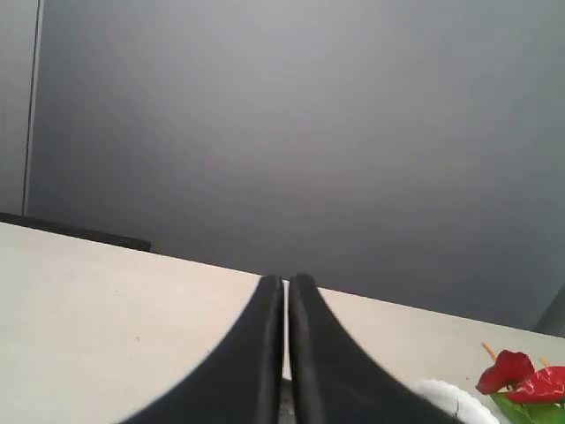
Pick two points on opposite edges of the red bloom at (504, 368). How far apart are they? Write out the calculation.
Real size ≈ 7.7 cm
Edge pixels: (478, 382), (528, 357)
Size in pixels = √((528 - 478)² + (382 - 357)²) = 56 px
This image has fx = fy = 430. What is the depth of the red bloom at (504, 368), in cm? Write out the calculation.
Depth = focal length × real size / size in pixels = 430 × 7.7 / 56 = 59.1 cm
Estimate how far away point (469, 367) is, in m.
0.75
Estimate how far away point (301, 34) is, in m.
0.90
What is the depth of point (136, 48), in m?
0.90
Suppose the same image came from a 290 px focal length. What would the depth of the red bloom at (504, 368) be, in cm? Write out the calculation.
Depth = focal length × real size / size in pixels = 290 × 7.7 / 56 = 39.9 cm
